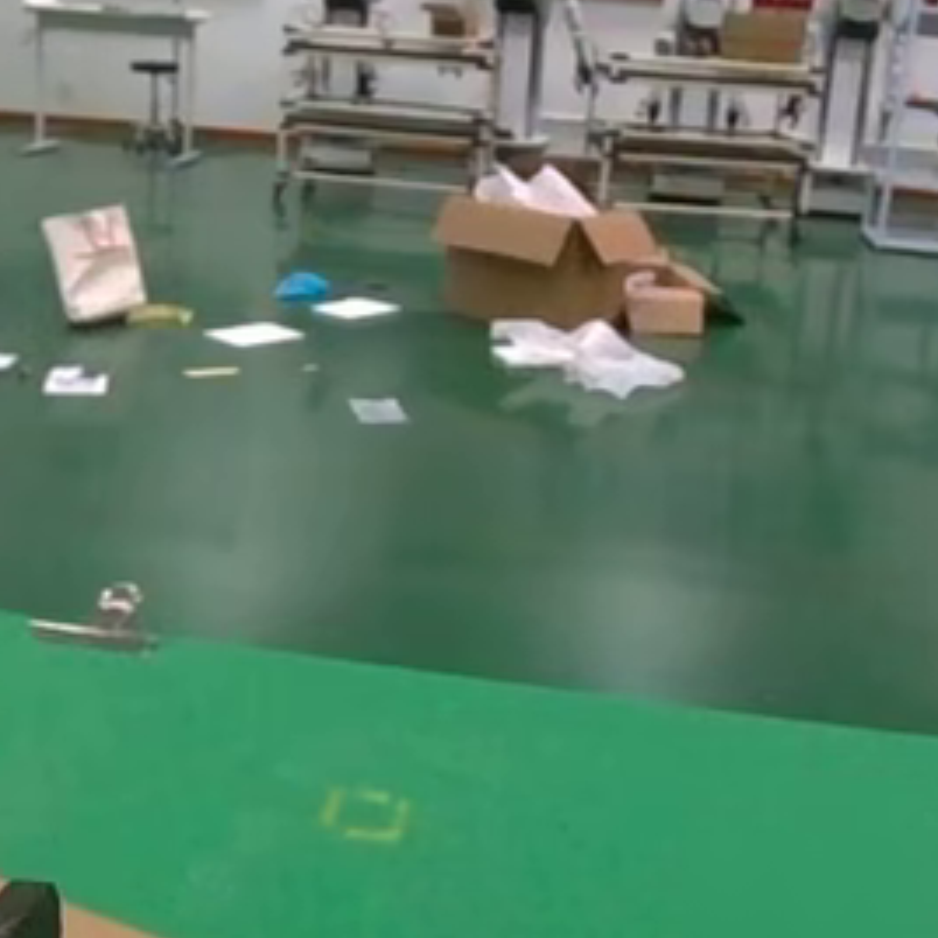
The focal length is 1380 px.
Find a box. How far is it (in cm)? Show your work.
Location: (516, 260)
Edge pixels: (447, 256), (628, 272)
Size in pixels = √((628 − 447)² + (272 − 256)²) = 182 px
Physical size ≈ 60.6 cm
Distance = focal length × physical size ÷ size in pixels = 1380 × 60.6 ÷ 182 = 459.5 cm
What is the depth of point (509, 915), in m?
0.595
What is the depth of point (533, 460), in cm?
345.4
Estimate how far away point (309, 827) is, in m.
0.646
